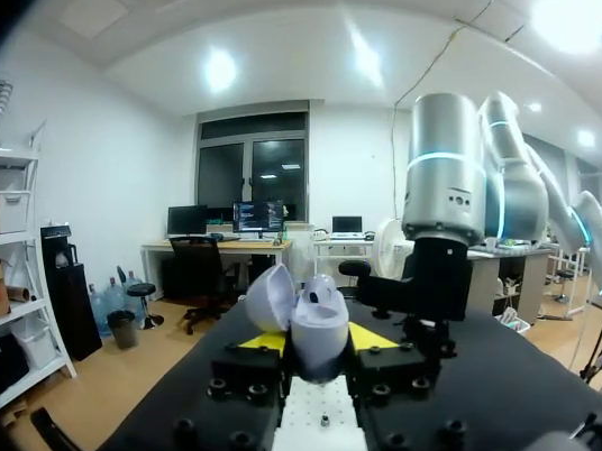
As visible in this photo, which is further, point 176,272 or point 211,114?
point 211,114

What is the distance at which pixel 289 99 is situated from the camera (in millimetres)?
2718

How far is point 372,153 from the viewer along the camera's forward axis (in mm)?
2722

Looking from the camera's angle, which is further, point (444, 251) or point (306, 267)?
point (306, 267)

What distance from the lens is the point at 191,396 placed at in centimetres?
24.3

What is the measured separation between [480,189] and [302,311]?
8.48 inches

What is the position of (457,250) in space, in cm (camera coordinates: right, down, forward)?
(15.0, 2.3, 19.1)

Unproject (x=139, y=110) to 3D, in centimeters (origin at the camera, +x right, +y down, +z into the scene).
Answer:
(-190.8, -135.8, 204.9)

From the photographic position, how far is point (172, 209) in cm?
260.3

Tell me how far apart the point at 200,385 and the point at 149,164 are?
2.876 metres

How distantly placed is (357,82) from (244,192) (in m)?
1.942

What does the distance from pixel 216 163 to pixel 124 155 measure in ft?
4.428

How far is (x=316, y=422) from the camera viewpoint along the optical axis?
8.07 inches

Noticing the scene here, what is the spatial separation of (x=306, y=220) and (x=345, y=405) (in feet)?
8.723

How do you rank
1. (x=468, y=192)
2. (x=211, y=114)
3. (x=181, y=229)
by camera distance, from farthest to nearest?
1. (x=211, y=114)
2. (x=181, y=229)
3. (x=468, y=192)

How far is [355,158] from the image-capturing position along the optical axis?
9.021ft

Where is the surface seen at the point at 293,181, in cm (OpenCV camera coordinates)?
(-9.4, -55.5, 292.7)

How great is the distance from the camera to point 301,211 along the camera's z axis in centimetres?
291.9

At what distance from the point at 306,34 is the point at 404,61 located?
968 millimetres

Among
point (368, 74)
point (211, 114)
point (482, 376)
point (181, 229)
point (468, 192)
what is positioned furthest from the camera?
point (211, 114)

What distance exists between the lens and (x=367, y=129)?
8.937 ft

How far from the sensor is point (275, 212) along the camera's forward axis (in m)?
2.475

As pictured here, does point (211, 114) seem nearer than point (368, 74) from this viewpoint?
No
